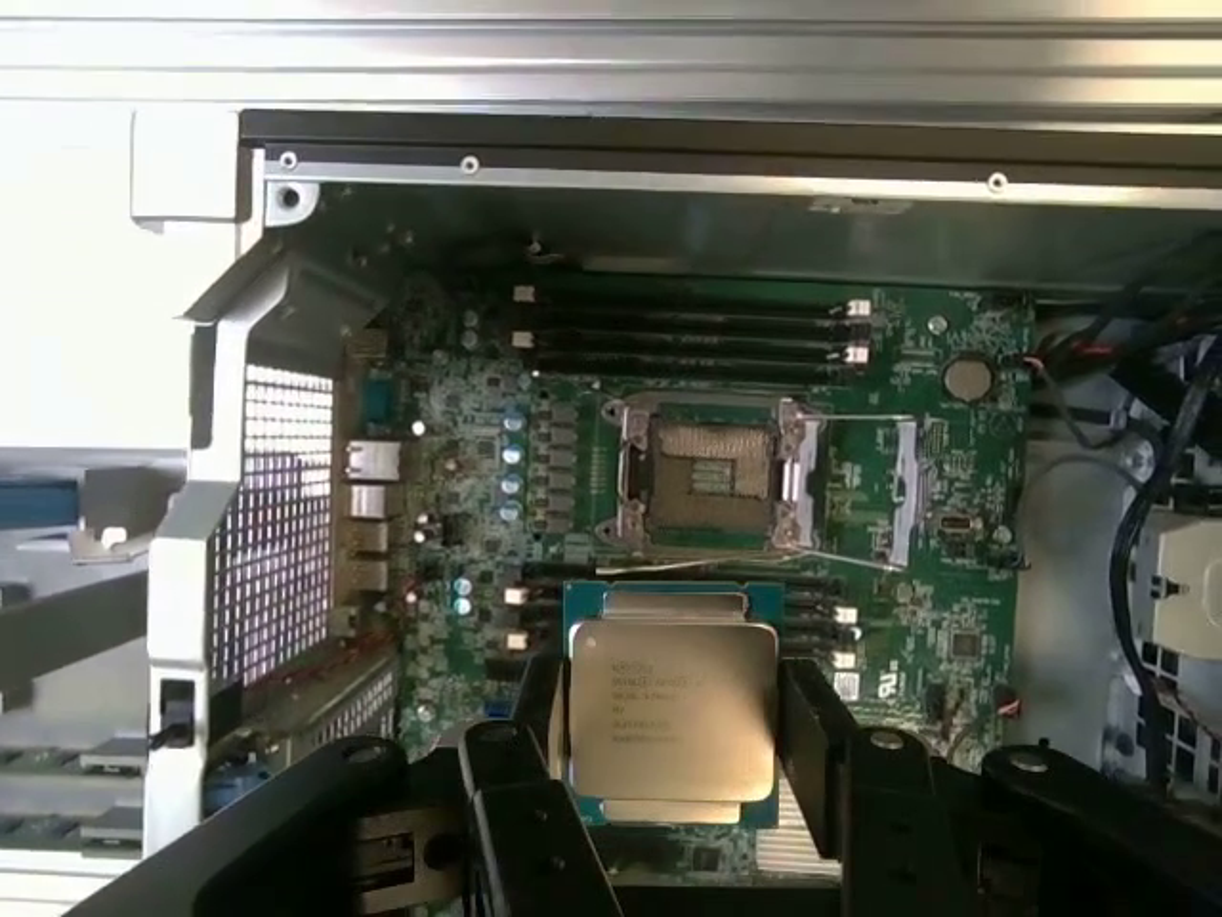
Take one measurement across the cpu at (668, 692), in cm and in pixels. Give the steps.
Real span ≈ 4.4 cm
Opposite edges: (666, 824), (671, 583)
Span in pixels = √((671 − 666)² + (824 − 583)²) = 241 px
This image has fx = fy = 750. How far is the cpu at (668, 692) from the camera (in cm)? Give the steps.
Distance = focal length × real span ÷ span in pixels = 750 × 4.4 ÷ 241 = 13.7 cm
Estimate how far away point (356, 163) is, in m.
0.20
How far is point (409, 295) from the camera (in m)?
0.36
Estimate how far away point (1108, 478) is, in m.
0.35
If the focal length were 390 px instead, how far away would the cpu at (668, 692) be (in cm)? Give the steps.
Distance = focal length × real span ÷ span in pixels = 390 × 4.4 ÷ 241 = 7.1 cm
